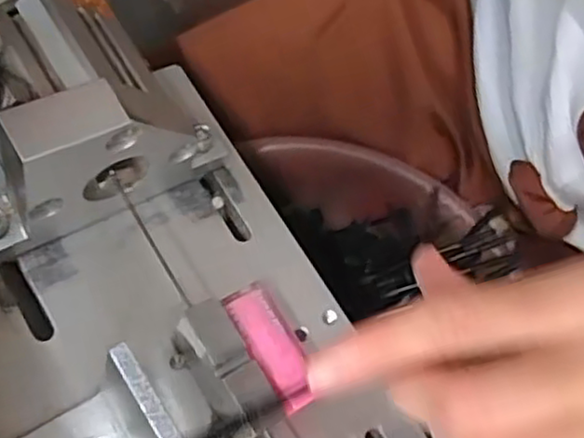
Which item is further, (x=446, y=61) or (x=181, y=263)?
(x=446, y=61)

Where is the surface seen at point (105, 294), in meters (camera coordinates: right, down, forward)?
(-0.073, 0.030, 0.271)

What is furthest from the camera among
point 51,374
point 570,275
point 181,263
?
point 181,263

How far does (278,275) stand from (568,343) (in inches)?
5.29

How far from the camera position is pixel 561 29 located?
0.373 meters

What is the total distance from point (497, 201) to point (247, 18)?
0.226 meters

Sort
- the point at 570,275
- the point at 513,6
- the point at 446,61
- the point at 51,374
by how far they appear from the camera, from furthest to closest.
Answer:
the point at 446,61 > the point at 513,6 > the point at 51,374 > the point at 570,275

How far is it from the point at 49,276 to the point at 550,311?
0.180 m

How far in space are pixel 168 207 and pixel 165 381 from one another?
73 mm

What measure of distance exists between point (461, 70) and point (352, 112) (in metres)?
0.081

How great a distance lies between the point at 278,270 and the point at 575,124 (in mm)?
192

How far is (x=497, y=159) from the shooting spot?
442mm

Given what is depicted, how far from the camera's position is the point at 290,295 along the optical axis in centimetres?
29.2

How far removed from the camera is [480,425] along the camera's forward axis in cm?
17.9

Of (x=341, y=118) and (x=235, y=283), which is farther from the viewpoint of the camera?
(x=341, y=118)

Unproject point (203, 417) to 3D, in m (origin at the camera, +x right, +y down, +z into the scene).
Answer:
(-0.033, 0.074, 0.259)

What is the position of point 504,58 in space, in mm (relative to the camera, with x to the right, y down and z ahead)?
(127, -96, 422)

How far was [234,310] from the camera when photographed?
0.848ft

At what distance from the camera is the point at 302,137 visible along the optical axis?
519 mm

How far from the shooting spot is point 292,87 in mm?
505

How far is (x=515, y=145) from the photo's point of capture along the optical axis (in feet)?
1.403

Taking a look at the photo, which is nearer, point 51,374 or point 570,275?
point 570,275

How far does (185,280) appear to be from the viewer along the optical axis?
28.1 cm
